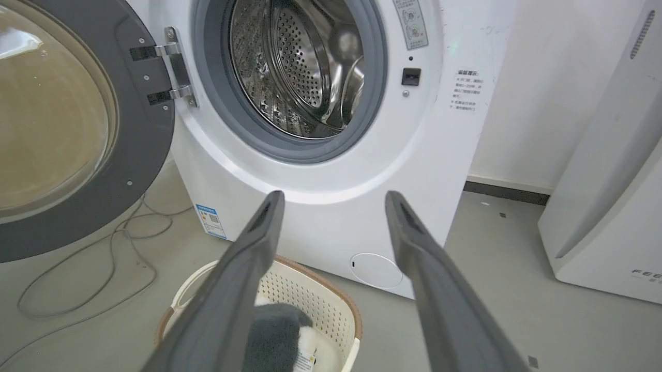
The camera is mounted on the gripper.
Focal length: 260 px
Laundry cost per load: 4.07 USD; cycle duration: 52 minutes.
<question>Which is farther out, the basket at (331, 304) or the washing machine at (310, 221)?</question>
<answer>The washing machine.</answer>
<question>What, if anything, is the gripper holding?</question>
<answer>The gripper does not appear to be holding anything, as the space between its fingers is empty.</answer>
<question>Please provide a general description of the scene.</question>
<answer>A white front-loading washing machine stands on a grey floor with its round door swung open to the left. A cream basket holding dark grey fabric sits in front of it, and part of another white object is visible at the right. Two grey gripper fingers extend into the view from the bottom.</answer>
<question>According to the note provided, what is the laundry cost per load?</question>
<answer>The laundry cost per load is 4.07 USD.</answer>
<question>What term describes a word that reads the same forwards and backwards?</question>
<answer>Such a word is called a palindrome.</answer>
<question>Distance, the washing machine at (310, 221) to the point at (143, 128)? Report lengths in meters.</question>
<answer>Roughly 0.354 metres.</answer>
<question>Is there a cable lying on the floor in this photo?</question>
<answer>Yes, a thin grey cable lies on the floor at the left.</answer>
